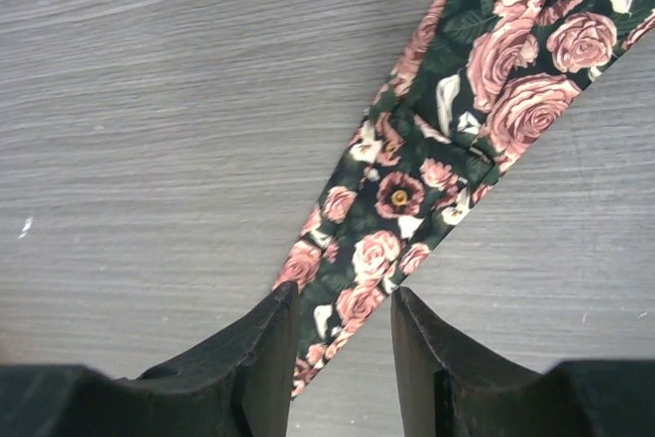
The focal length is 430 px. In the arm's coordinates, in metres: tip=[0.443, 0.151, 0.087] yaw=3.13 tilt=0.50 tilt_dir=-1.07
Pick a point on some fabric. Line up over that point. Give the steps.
Fabric: at (504, 55)
Where the gripper would land: (382, 217)
Gap right in the image ≈ 0.046 m
Gap up in the image ≈ 0.075 m
Image right, in the arm's axes = (cos(yaw), sin(yaw)) = (cos(3.13), sin(3.13)) = (-1.000, 0.012)
Image up, in the arm's axes = (-sin(yaw), cos(yaw)) = (-0.012, -1.000)
Move = gap right * image right + gap up * image up = 0.046 * (-1.000, 0.012) + 0.075 * (-0.012, -1.000) = (-0.047, -0.074) m
Target = tip + move = (0.443, 0.151) + (-0.047, -0.074) = (0.396, 0.077) m
Distance to move = sqrt((-0.047)^2 + (-0.074)^2) = 0.088 m
Lined up before moving (within 0.02 m)? 0.088 >= 0.02, so no
